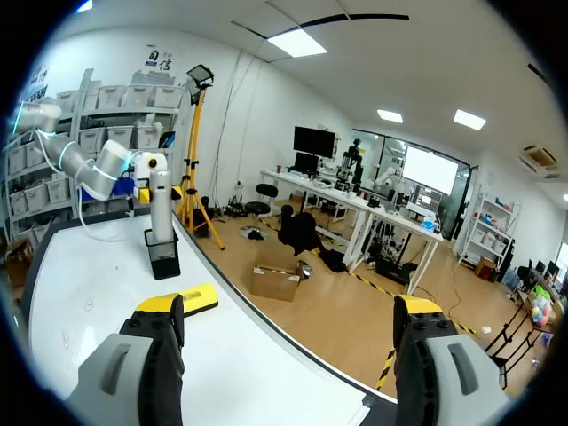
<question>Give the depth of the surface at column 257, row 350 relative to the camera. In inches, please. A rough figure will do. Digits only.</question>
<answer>10</answer>
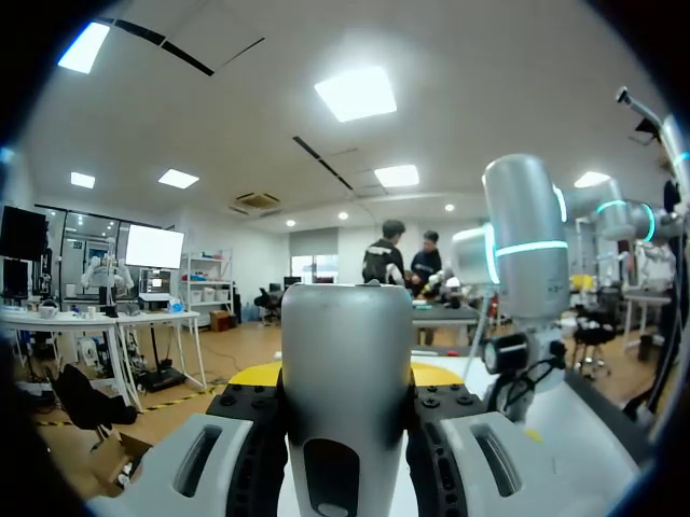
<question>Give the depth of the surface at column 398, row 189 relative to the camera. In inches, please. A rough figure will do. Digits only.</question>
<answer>150</answer>
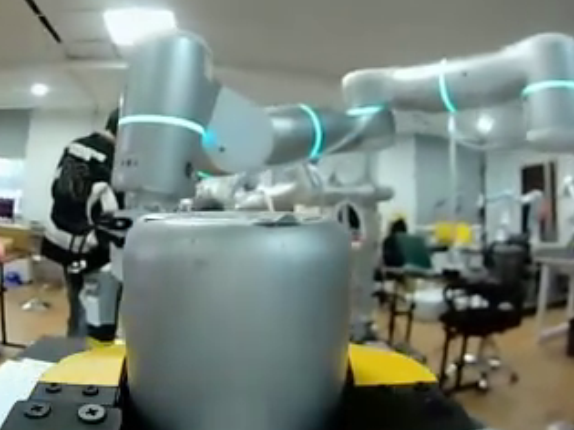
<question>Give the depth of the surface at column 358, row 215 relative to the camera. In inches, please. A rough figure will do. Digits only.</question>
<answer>87</answer>
